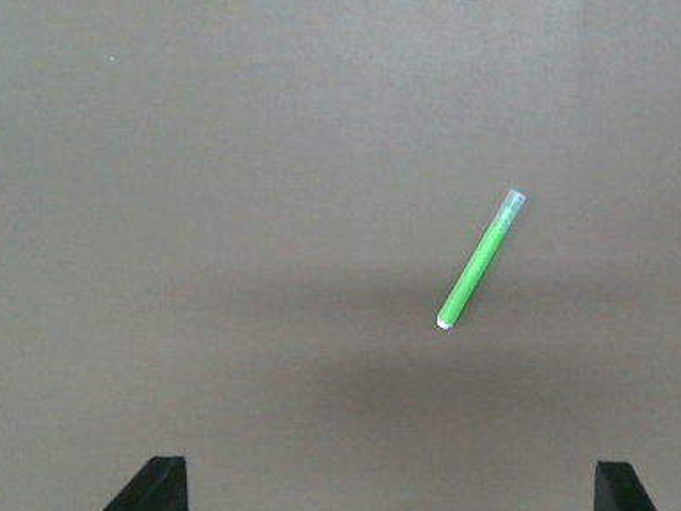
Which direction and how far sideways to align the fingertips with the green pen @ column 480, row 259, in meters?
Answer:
0.046 meters right
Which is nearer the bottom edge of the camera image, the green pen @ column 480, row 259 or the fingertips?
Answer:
the fingertips
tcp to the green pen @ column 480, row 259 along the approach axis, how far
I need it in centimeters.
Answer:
41.7 centimeters
